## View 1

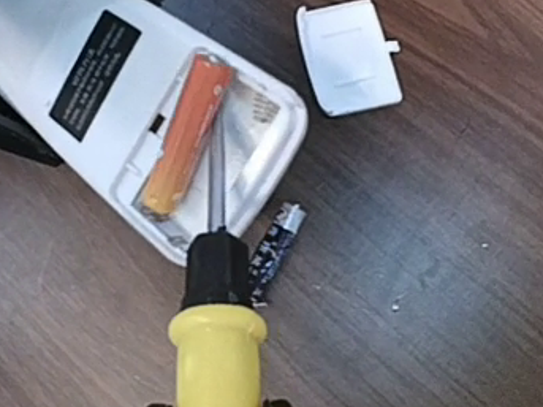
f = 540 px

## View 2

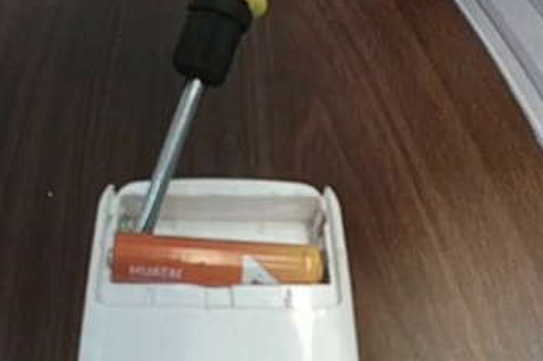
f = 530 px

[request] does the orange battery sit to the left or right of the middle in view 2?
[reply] Left.
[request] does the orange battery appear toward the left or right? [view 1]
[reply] Left.
